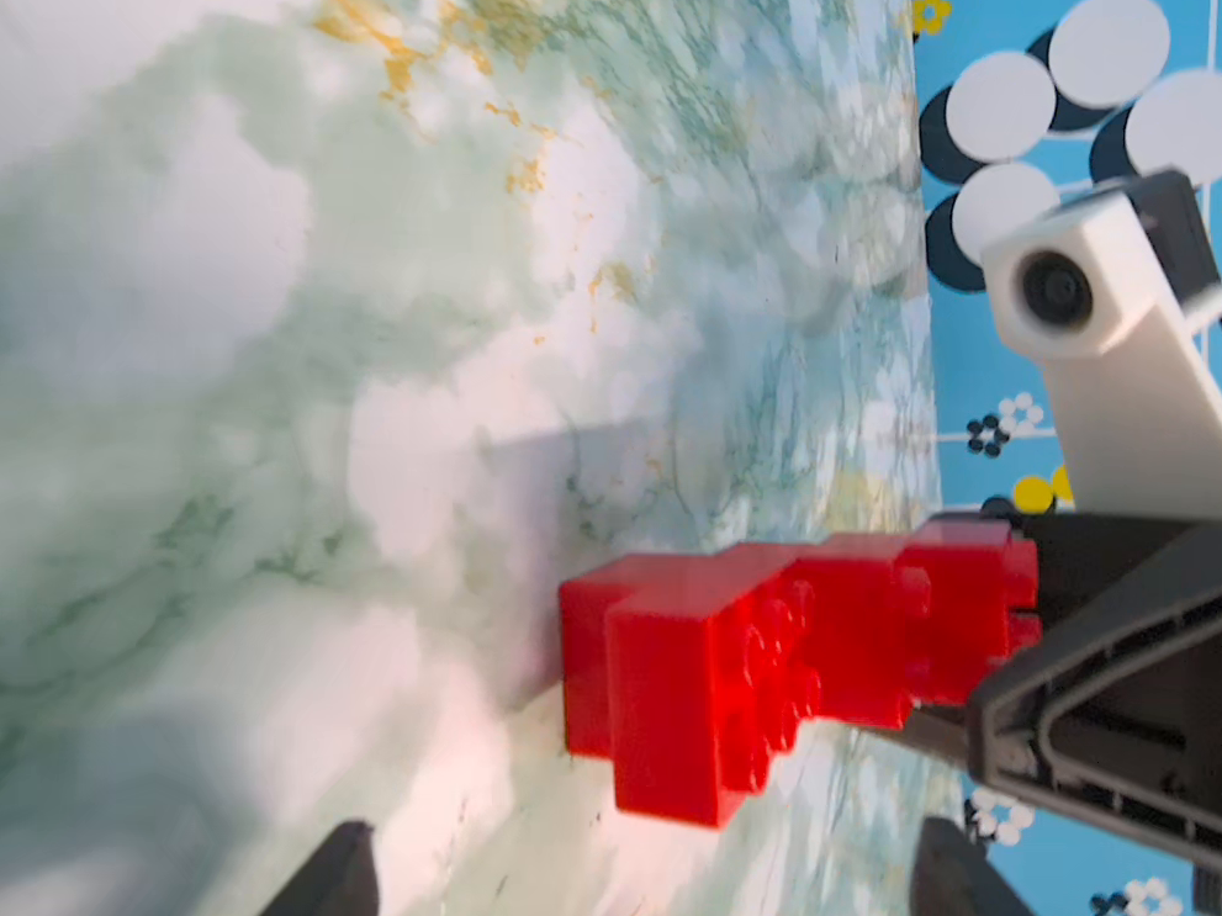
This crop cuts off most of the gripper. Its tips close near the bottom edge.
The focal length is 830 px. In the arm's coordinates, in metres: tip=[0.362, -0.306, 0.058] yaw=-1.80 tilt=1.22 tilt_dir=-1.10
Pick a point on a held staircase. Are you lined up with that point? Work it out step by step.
Held staircase: pixel (740, 674)
Going straight down, the gripper lands at: (351, 815)
Error right in the picture ≈ 0.043 m
Error up in the picture ≈ 0.014 m
Picture right, in the arm's axes = (cos(yaw), sin(yaw)) = (cos(-1.80), sin(-1.80)) = (-0.227, -0.974)
Picture up, in the arm's axes = (-sin(yaw), cos(yaw)) = (0.974, -0.227)
Move = error right * picture right + error up * picture up = 0.043 * (-0.227, -0.974) + 0.014 * (0.974, -0.227) = (0.004, -0.045) m
Goal = tip + move = (0.362, -0.306) + (0.004, -0.045) = (0.366, -0.351) m
Distance to move = sqrt(0.004^2 + (-0.045)^2) = 0.045 m
Lined up (within 0.02 m)? 0.045 >= 0.02, so no
